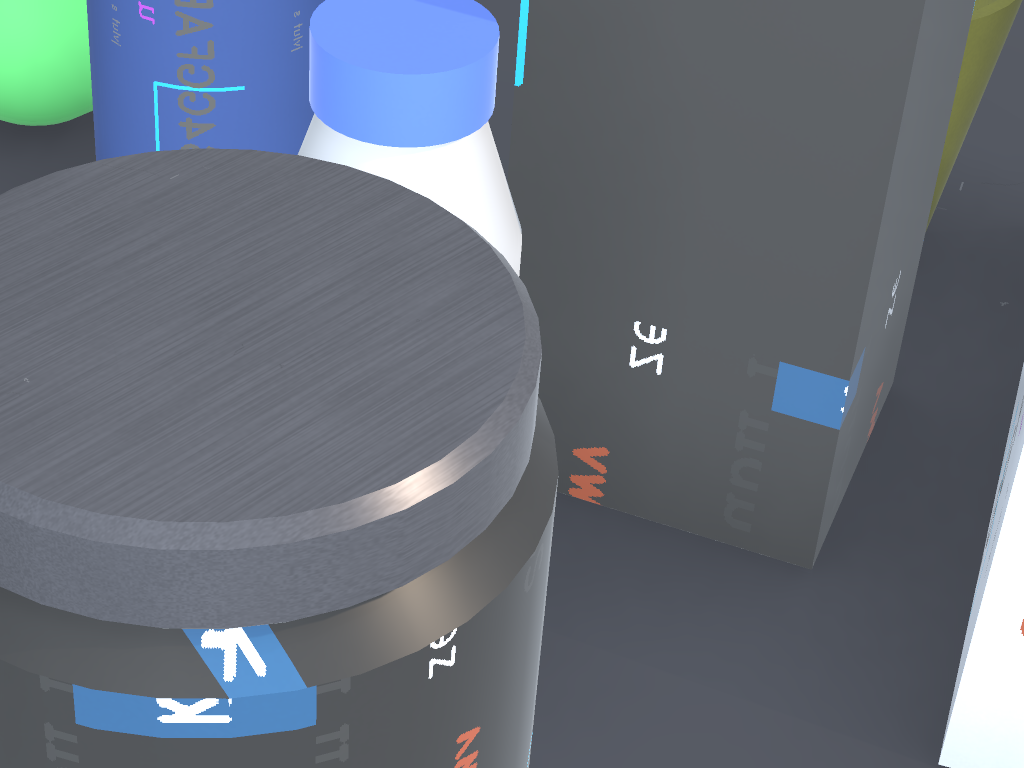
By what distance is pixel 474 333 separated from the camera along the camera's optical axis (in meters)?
0.250

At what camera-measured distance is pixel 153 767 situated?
23.6cm

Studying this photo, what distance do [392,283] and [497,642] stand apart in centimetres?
4.4

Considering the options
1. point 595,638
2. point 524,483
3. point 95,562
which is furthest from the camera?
point 595,638

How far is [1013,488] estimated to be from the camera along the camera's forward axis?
357 mm

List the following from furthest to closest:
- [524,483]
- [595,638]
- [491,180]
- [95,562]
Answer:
1. [595,638]
2. [491,180]
3. [524,483]
4. [95,562]

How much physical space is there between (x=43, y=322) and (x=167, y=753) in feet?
0.166

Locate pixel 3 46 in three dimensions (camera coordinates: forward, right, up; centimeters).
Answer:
(51.6, -12.0, 8.0)

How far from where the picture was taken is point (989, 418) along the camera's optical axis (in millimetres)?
481

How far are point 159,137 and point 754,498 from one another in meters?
0.147

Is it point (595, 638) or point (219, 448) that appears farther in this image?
point (595, 638)

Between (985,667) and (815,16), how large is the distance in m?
0.116

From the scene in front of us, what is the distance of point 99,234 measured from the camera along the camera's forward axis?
26.1cm

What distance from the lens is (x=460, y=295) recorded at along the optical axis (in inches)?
10.08

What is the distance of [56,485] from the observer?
0.737 feet

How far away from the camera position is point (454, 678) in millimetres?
245

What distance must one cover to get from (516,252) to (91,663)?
0.151 meters

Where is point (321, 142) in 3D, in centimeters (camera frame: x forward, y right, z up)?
(35.0, -3.0, 3.9)

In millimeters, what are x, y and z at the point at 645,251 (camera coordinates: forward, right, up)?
(409, 25, 25)

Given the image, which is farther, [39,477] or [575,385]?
[575,385]

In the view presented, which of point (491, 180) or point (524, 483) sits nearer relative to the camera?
point (524, 483)

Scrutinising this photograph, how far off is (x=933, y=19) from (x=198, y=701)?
8.06 inches

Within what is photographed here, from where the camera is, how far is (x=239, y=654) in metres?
0.231
